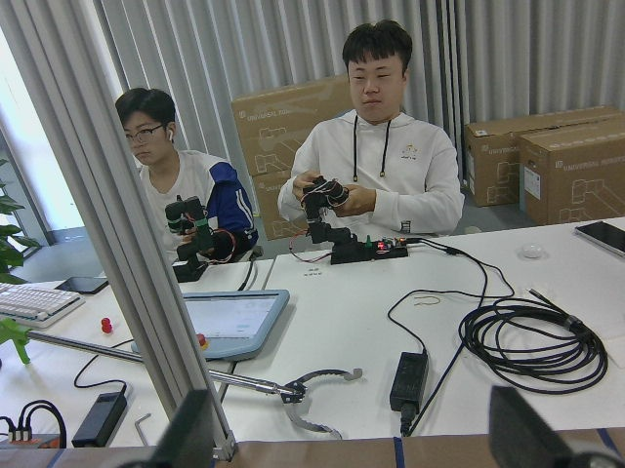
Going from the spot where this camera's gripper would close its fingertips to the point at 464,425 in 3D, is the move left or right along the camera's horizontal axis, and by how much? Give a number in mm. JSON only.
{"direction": "right", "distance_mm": 205}

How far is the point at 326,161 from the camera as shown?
1482 mm

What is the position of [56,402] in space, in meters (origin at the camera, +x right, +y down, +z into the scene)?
(-0.492, 0.321, 0.861)

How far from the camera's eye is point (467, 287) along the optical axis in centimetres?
96.6

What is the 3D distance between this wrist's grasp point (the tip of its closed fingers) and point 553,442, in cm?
6.8

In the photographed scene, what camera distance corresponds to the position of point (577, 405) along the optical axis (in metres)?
0.65

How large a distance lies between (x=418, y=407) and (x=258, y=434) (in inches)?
9.87

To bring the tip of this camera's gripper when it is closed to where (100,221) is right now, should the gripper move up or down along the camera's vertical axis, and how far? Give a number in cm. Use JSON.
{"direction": "up", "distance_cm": 7.0}

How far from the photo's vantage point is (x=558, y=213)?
8.288 ft

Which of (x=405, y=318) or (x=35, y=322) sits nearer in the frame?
(x=405, y=318)

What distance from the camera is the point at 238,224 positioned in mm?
1530

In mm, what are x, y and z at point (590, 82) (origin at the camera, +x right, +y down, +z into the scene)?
(1849, -1020, 3031)

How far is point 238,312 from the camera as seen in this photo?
980mm

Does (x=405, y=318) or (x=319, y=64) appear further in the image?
(x=319, y=64)

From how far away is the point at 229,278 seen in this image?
1.19 meters

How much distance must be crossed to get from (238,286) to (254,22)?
2.48m

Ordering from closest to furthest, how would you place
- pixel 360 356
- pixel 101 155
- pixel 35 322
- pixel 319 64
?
pixel 101 155 → pixel 360 356 → pixel 35 322 → pixel 319 64

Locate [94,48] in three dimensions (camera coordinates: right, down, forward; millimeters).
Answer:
(-193, -164, 398)

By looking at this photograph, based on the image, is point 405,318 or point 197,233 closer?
point 405,318

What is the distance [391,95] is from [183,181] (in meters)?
0.74

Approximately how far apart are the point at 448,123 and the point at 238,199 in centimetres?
214.0

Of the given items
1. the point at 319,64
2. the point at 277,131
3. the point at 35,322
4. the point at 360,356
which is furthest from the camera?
the point at 319,64

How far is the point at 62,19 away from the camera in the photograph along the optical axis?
374 millimetres

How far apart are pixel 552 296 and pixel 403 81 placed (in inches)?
29.56

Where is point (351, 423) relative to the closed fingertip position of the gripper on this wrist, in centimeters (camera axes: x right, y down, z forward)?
(4.4, 23.4, 53.6)

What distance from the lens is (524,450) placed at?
0.392 ft

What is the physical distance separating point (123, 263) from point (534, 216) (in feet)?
8.85
